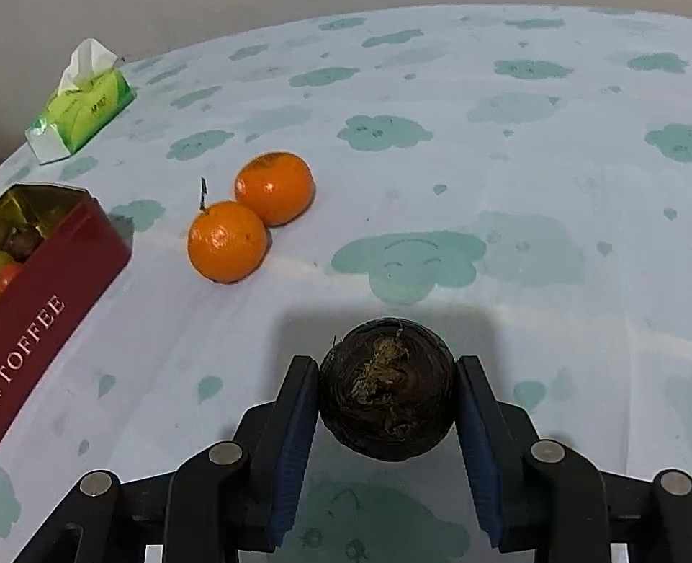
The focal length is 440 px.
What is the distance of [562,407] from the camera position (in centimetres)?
13.3

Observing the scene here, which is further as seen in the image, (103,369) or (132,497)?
(103,369)

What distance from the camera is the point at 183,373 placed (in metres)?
0.186

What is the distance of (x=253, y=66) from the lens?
0.456m

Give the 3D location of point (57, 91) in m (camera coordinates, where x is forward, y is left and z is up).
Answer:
(0.450, 0.382, 0.236)

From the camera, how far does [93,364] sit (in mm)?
204

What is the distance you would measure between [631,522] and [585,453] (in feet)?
0.222

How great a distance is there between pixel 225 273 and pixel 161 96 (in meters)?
0.396

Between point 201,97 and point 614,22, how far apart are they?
0.455 meters

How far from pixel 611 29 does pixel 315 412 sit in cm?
45.5

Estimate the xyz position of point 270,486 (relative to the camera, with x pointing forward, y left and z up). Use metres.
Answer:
(0.073, 0.014, -0.037)

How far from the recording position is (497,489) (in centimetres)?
6.8

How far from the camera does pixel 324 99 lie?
0.336 metres

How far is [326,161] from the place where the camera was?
0.270 meters

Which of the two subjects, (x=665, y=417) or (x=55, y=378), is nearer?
(x=665, y=417)

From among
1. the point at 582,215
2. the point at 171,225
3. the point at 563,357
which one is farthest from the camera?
the point at 171,225

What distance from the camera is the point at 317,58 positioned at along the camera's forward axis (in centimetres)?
42.0

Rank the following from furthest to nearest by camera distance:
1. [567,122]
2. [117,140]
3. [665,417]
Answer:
[117,140], [567,122], [665,417]

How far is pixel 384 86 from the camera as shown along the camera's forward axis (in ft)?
1.082

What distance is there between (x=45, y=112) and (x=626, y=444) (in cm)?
61.7

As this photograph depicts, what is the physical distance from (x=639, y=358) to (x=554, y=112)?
0.184m

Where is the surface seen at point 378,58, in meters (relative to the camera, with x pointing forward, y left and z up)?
(0.379, -0.028, 0.209)

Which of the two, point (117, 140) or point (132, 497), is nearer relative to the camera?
point (132, 497)
